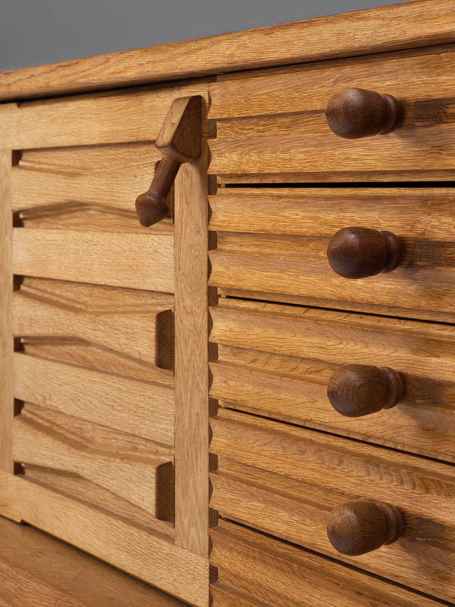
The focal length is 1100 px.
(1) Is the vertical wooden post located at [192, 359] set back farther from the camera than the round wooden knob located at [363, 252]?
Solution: Yes
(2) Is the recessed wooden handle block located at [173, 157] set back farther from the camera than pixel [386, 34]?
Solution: Yes
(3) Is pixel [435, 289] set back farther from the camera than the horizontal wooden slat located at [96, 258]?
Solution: No
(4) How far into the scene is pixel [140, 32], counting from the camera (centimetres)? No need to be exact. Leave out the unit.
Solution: 158
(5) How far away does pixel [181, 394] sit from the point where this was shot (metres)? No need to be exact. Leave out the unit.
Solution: 1.19
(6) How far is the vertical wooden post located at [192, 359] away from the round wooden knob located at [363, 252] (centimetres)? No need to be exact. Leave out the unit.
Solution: 29
